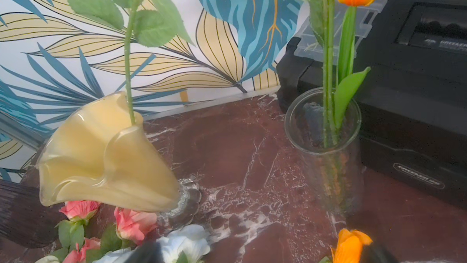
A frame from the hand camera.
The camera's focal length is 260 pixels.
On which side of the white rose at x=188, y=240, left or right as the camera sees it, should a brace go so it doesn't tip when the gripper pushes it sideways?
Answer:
left
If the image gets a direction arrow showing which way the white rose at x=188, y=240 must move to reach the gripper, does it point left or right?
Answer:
right
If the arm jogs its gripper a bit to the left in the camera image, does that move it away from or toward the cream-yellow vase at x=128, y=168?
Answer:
toward
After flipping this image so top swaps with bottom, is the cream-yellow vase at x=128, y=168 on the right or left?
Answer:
left
